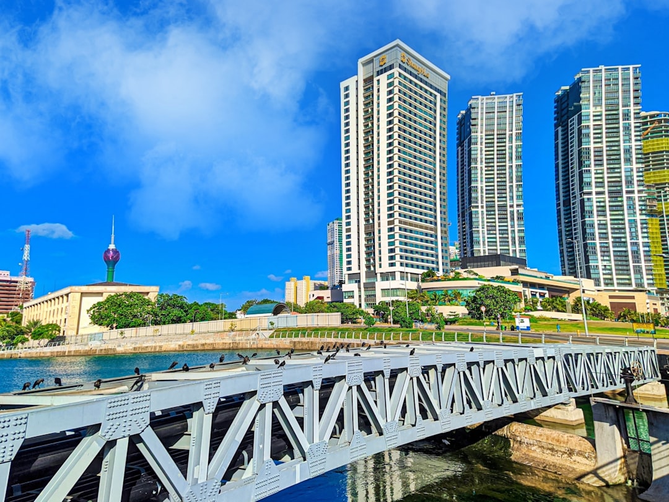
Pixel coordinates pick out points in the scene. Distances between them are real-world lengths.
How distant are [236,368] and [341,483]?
44.2 ft

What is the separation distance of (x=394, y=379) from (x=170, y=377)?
1036 centimetres

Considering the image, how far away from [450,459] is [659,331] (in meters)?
68.4

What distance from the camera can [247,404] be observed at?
36.0 feet

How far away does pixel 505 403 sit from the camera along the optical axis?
799 inches

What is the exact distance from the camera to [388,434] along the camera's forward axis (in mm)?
14766

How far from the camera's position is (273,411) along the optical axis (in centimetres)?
1301

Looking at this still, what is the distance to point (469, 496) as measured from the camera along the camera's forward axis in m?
21.3

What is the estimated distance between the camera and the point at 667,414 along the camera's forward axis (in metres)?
21.1

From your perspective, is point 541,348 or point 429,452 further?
point 429,452

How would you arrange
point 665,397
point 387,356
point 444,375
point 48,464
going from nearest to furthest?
1. point 48,464
2. point 387,356
3. point 444,375
4. point 665,397

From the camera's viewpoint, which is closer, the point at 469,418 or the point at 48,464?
the point at 48,464

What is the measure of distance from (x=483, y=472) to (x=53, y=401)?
23.2 meters

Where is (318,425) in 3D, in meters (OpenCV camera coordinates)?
(-0.52, 5.52, 12.88)

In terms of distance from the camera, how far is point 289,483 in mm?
11836

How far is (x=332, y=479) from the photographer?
24.3m

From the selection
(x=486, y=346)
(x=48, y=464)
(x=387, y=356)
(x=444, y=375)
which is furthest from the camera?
(x=486, y=346)

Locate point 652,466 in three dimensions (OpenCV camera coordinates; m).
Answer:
(16.88, 11.42, 21.58)

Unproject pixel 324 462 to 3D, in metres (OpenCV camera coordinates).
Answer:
(-0.30, 6.62, 12.73)

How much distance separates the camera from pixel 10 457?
670cm

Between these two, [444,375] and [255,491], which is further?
[444,375]

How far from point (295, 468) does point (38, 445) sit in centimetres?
653

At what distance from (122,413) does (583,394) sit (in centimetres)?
2718
